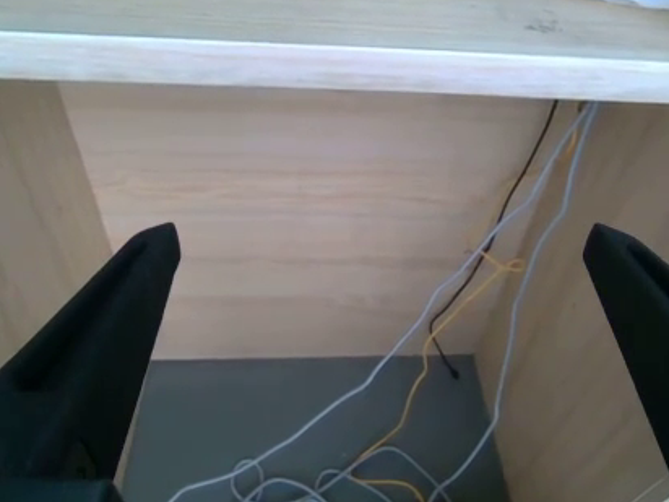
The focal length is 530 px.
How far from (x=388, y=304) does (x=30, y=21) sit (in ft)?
3.145

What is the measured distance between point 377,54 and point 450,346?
1.084 m

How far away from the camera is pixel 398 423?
44.02 inches

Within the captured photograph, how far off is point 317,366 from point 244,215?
1.432 feet

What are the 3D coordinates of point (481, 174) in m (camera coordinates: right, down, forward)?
(0.241, -0.125, 0.880)

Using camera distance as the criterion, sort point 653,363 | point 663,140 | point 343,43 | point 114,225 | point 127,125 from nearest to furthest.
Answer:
point 653,363 → point 343,43 → point 663,140 → point 127,125 → point 114,225

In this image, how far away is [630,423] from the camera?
2.230ft

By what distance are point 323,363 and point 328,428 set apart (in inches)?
5.90

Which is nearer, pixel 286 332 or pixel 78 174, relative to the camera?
pixel 78 174

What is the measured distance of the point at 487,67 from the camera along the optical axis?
0.655 ft

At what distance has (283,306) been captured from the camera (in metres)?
1.090

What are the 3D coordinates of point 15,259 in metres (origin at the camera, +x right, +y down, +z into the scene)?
(-0.381, 0.010, 0.637)

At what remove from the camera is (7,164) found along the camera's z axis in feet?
2.035

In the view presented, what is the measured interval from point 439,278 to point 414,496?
429mm

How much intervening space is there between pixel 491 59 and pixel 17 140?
0.624 m

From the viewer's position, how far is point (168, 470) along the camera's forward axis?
3.383ft

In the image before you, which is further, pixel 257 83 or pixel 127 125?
pixel 127 125

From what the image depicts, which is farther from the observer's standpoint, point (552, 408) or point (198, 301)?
point (198, 301)

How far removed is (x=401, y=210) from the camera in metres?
0.926

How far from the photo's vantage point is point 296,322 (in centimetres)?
113.2

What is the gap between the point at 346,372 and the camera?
118.5cm

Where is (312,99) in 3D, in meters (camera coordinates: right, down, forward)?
(-0.034, -0.217, 0.776)

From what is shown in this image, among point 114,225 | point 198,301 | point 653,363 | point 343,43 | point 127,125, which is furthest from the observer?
point 198,301
